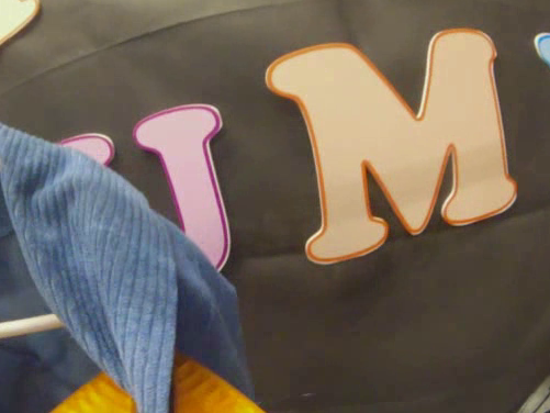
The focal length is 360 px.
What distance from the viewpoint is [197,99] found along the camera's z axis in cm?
43.0

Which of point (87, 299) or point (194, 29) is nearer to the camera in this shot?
point (87, 299)

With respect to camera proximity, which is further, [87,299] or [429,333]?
[429,333]

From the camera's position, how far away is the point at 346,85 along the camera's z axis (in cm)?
40.5

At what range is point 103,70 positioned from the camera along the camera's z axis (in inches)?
16.67

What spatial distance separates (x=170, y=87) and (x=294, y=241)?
0.282 meters

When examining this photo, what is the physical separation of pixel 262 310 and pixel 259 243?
11.6 cm

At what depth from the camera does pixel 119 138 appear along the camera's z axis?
449 millimetres

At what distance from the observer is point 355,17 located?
39.8 cm

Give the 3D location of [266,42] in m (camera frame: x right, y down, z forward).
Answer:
(0.004, -0.233, 0.407)

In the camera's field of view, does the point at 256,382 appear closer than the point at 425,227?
No

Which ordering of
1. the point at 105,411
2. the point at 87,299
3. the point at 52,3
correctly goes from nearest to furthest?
the point at 105,411 < the point at 87,299 < the point at 52,3

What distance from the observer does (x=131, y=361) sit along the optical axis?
0.095 metres

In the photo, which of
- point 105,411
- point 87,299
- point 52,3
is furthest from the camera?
point 52,3

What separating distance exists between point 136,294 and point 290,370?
0.492 meters

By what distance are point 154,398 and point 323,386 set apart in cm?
52.3

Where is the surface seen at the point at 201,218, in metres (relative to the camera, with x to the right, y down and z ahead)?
(-0.099, 0.018, 0.469)

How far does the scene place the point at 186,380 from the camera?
109 millimetres

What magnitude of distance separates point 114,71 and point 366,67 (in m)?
0.339

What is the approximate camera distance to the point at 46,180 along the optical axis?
0.374 feet

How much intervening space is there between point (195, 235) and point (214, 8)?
1.177 ft

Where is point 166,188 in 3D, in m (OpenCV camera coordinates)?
(-0.148, -0.029, 0.465)

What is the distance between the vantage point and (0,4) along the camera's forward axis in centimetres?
39.1
